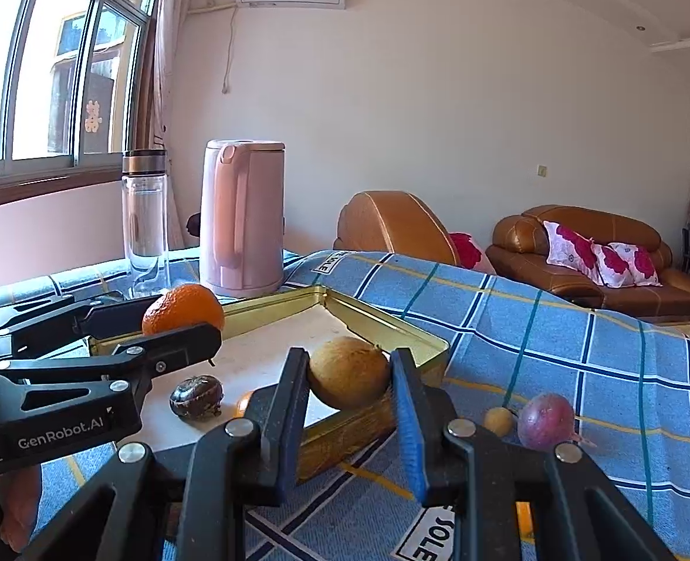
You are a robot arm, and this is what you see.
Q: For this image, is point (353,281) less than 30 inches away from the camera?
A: yes
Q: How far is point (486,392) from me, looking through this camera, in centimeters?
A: 31.9
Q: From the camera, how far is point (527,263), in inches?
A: 83.9
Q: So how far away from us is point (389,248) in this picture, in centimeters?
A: 134.5
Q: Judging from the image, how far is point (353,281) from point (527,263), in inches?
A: 78.8
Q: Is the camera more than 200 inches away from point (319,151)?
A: no
